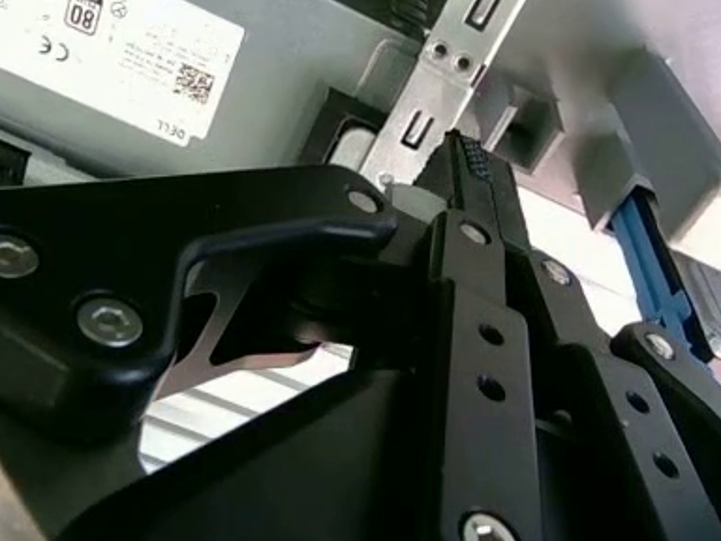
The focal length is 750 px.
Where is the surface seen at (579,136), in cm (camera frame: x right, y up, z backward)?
(11.2, 6.9, -37.0)

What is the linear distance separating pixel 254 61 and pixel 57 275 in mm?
142

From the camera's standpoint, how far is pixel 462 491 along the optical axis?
2.66 inches

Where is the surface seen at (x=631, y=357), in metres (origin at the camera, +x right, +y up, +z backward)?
(0.042, -0.013, -0.112)

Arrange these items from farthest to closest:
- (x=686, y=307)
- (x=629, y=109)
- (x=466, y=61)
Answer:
(x=629, y=109)
(x=686, y=307)
(x=466, y=61)

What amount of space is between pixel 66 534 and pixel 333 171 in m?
0.070

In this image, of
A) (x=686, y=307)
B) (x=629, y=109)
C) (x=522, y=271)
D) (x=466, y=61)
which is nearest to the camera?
(x=522, y=271)

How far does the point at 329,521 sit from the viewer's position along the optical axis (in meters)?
0.069

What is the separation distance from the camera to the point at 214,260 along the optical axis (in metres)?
0.092

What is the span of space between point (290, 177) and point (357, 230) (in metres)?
0.013

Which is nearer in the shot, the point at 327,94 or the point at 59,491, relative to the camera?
the point at 59,491

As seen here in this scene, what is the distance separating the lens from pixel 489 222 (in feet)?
0.431

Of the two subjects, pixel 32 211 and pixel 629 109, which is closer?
pixel 32 211

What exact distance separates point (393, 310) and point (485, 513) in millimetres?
49

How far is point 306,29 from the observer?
20.1 cm

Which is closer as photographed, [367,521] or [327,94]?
[367,521]

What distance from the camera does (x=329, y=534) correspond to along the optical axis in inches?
2.67

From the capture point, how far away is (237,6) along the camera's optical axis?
7.85 inches

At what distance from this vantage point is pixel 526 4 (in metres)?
0.336

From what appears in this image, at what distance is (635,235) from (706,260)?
0.277 feet

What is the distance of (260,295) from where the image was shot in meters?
0.108

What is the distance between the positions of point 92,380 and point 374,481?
29 mm

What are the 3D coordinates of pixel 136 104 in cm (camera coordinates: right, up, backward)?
(-6.5, 4.9, -21.9)
